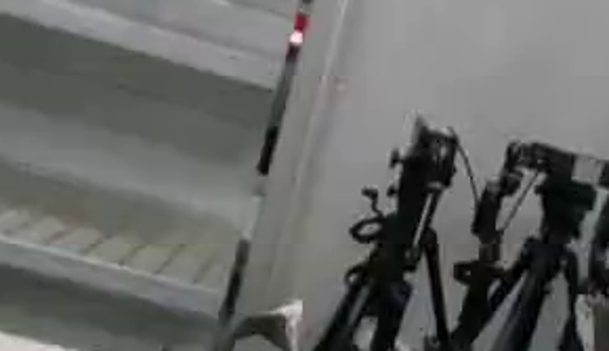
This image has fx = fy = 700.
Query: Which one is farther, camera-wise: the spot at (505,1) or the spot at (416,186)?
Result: spot at (505,1)
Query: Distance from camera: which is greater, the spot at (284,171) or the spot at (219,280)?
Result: spot at (284,171)
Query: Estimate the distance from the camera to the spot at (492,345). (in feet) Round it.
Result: 4
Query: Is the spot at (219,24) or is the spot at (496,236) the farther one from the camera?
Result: spot at (219,24)
